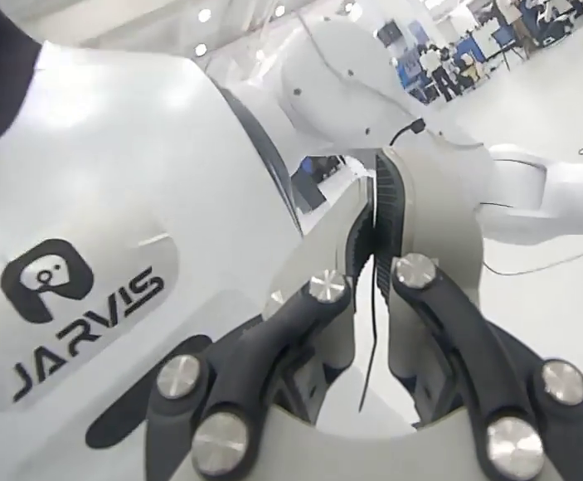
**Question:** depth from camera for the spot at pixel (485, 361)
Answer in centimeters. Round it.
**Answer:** around 7 cm

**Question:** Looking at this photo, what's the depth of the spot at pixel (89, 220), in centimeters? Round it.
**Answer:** around 21 cm

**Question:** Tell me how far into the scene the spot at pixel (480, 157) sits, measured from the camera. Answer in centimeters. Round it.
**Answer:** around 34 cm

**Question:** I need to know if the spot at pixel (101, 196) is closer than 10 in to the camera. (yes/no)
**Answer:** yes

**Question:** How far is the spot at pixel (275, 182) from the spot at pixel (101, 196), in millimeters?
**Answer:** around 105 mm

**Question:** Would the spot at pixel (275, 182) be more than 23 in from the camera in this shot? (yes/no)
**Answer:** no

